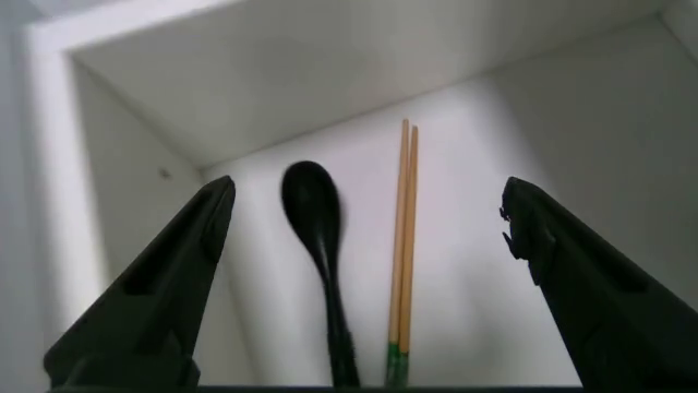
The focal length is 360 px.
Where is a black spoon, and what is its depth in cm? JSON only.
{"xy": [315, 218], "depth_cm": 22.5}
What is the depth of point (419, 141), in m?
0.254
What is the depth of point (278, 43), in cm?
17.8
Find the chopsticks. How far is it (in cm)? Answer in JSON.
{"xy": [404, 251], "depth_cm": 23.4}
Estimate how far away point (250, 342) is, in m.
0.224
